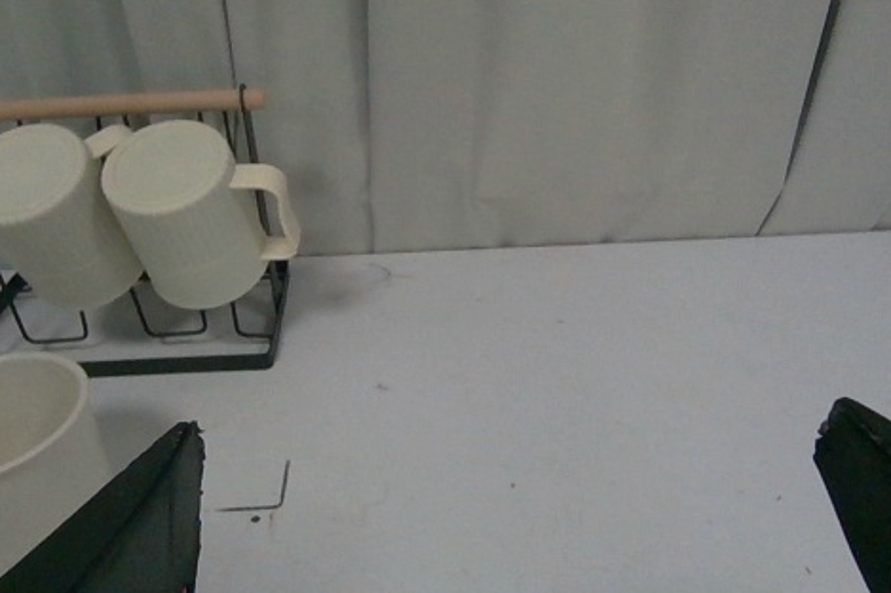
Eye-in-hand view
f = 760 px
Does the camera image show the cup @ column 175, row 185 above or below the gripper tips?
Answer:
above
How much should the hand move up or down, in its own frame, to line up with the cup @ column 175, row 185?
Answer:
down by 109 mm
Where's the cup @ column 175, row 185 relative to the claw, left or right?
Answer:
left
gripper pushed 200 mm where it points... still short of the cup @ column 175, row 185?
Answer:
yes
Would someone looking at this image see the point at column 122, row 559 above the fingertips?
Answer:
no
